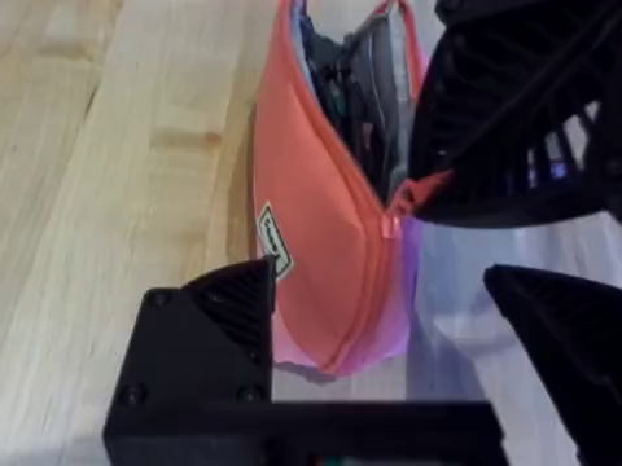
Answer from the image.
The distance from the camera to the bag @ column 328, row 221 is 200 mm.
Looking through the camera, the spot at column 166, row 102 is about 323 mm away.
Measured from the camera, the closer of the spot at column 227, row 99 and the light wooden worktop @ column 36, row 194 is the light wooden worktop @ column 36, row 194.
